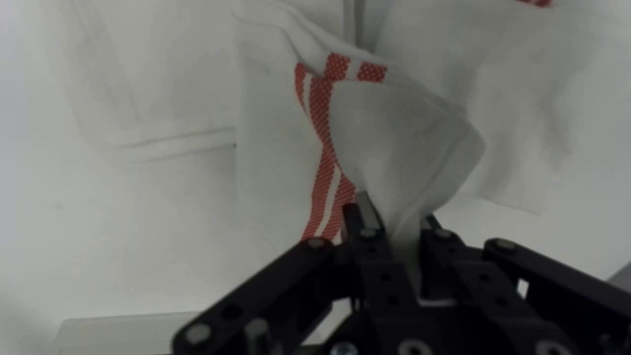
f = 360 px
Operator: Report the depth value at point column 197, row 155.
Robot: 10.5 inches
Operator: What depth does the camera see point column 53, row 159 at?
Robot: 10.2 inches
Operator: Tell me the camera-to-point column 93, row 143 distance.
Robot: 10.0 inches
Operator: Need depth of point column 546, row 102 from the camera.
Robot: 9.5 inches
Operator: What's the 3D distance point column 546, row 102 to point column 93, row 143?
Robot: 12.2 inches
